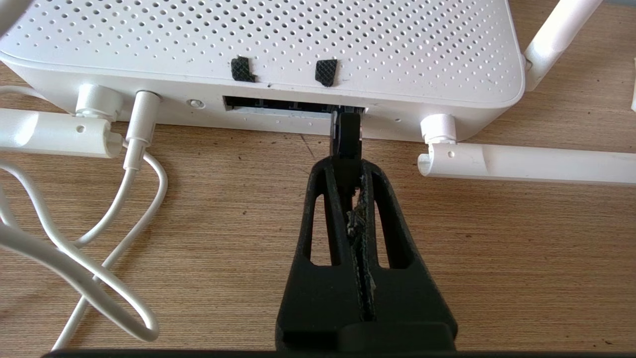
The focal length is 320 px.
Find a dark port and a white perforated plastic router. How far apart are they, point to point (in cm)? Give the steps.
Dark port: at (232, 101), depth ≈ 14.1 cm
White perforated plastic router: at (427, 53), depth ≈ 14.1 cm
Offset in the image plane ≈ 8.8 cm
Depth offset = 14.1 - 14.1 = 0.0 cm
Distance = √(offset in the image plane² + depth offset²) = √(8.8² + 0.0²) = 8.8 cm
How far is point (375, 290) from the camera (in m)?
0.08
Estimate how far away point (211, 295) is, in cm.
13.2
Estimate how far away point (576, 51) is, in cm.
20.9
